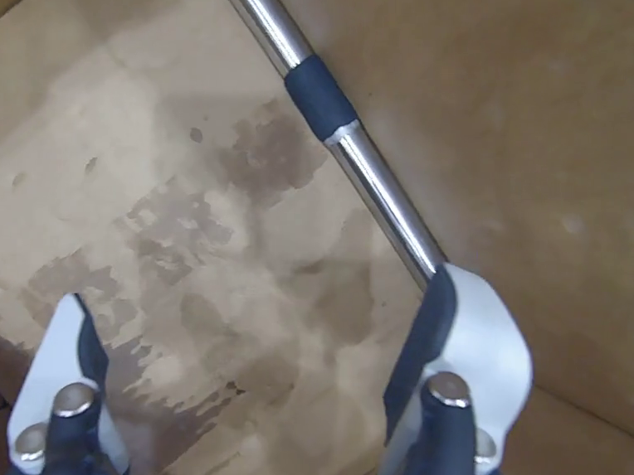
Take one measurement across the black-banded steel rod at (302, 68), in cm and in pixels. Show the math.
True size ≈ 1.8 cm
Edge pixels: (284, 81), (319, 57)
Size in the image = sqrt((319 - 284)^2 + (81 - 57)^2) = 42 px
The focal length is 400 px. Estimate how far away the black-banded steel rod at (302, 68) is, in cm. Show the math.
Depth = focal length * true size / size in the image = 400 * 1.8 / 42 = 17.1 cm
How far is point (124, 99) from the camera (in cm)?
18.5
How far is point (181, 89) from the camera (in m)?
0.186
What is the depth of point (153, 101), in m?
0.185
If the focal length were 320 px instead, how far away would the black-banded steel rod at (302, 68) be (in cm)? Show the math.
Depth = focal length * true size / size in the image = 320 * 1.8 / 42 = 13.7 cm
